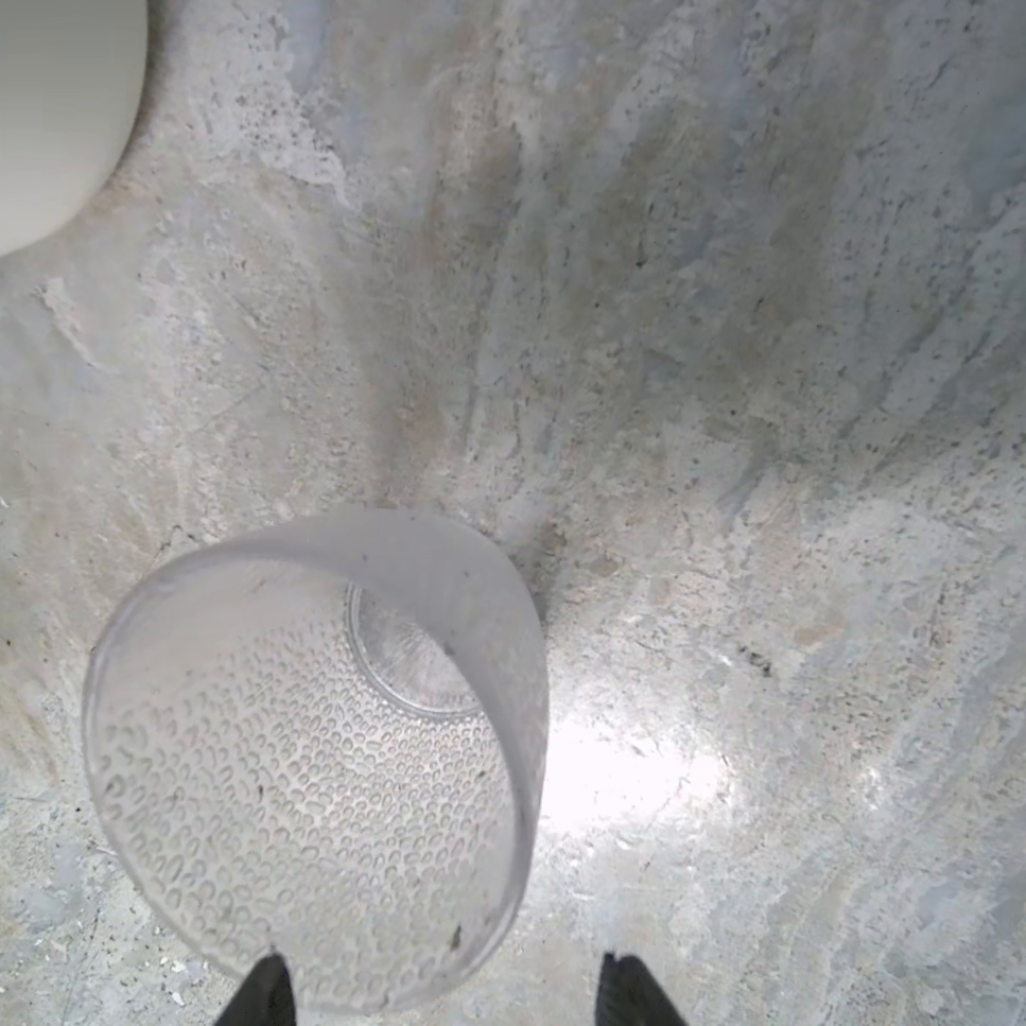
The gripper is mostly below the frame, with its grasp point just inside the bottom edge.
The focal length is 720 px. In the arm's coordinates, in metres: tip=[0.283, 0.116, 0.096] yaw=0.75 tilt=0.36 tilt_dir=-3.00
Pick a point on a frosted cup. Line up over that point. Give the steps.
Frosted cup: pixel (341, 643)
Spot straight below the gripper: (536, 718)
Offset right in the image ~ -0.045 m
Offset up in the image ~ 0.018 m
Image right, in the arm's axes = (cos(yaw), sin(yaw)) = (cos(0.75), sin(0.75)) = (0.732, 0.682)
Image up, in the arm's axes = (-sin(yaw), cos(yaw)) = (-0.682, 0.732)
Move = offset right * image right + offset up * image up = -0.045 * (0.732, 0.682) + 0.018 * (-0.682, 0.732) = (-0.045, -0.018) m
Goal = tip + move = (0.283, 0.116) + (-0.045, -0.018) = (0.238, 0.098) m
Distance to move = sqrt((-0.045)**2 + (-0.018)**2) = 0.048 m
Lined up to begin with (within 0.02 m)? 0.048 >= 0.02, so no
